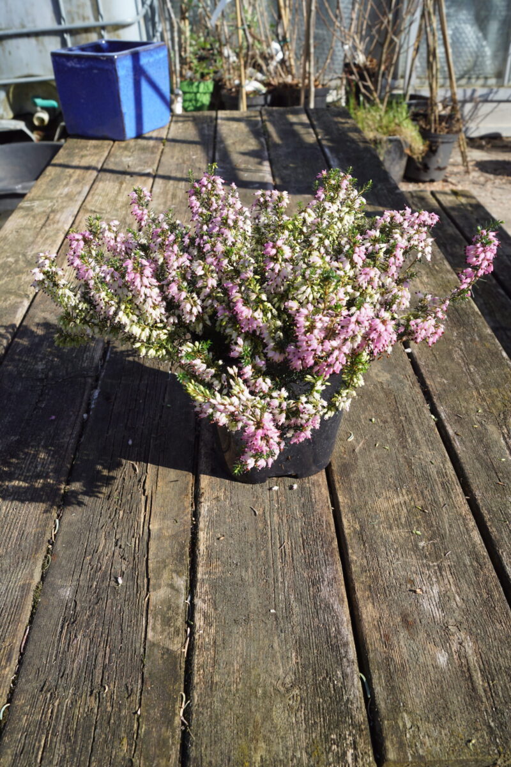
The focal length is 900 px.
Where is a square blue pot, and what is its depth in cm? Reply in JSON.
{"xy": [112, 87], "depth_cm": 203.5}
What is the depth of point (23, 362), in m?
1.309
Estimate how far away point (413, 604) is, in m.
0.959
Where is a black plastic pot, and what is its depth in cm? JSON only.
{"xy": [290, 454], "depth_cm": 105.6}
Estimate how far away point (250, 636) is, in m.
0.933
